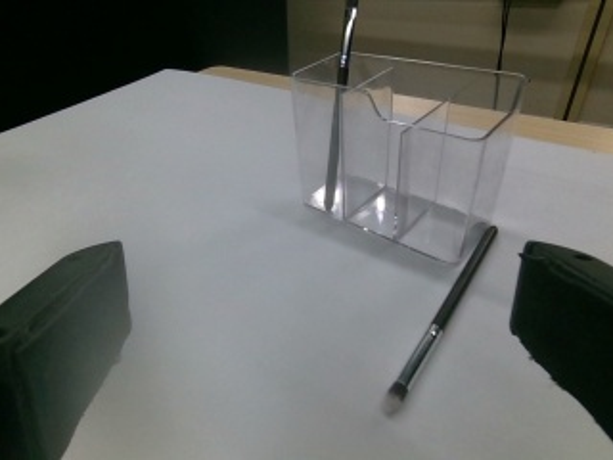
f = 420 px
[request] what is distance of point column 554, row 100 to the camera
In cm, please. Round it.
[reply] 132 cm
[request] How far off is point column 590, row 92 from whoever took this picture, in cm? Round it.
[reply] 126 cm
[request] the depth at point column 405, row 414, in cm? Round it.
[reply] 19 cm
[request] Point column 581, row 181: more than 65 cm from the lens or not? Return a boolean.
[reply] false
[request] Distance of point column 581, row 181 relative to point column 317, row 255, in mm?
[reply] 212 mm
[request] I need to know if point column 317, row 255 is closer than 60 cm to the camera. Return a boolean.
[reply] true
